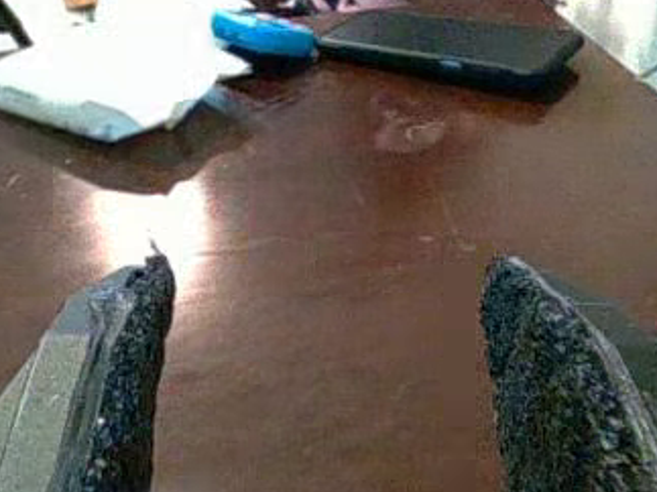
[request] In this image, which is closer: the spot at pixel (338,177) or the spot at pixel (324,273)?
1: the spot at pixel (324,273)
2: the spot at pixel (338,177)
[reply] 1
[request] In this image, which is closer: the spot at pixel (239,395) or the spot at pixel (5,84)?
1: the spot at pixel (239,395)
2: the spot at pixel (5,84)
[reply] 1
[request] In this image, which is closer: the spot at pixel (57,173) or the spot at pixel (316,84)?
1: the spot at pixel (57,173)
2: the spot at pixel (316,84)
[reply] 1
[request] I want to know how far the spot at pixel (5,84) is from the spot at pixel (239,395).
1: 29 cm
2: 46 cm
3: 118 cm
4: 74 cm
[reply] 1
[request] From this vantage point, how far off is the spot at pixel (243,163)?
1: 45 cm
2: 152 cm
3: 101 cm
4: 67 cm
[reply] 1
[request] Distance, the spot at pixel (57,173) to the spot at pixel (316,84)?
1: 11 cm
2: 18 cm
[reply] 2
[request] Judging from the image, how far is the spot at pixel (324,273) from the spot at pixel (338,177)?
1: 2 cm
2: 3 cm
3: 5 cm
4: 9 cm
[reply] 4
